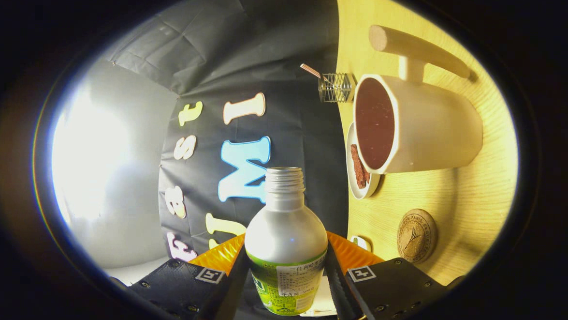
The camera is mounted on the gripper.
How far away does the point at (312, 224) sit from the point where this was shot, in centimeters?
About 9.8 cm
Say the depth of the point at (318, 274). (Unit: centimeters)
About 9.0 cm
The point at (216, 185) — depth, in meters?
About 0.732 m
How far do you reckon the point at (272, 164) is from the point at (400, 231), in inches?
About 22.5 in
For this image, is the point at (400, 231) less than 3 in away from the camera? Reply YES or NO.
NO
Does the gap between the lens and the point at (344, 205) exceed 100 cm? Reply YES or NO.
NO
